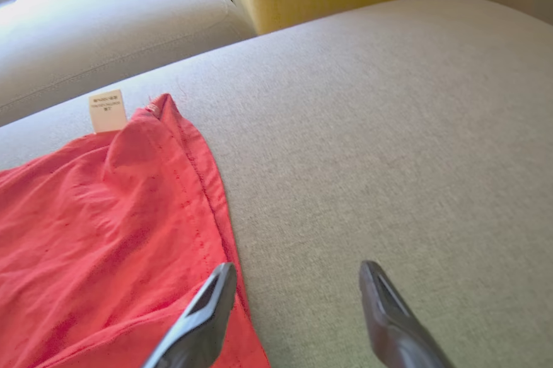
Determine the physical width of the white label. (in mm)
26mm

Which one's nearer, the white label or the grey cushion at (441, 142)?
the grey cushion

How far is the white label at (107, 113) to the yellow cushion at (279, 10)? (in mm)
345mm

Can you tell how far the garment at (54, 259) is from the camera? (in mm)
180mm

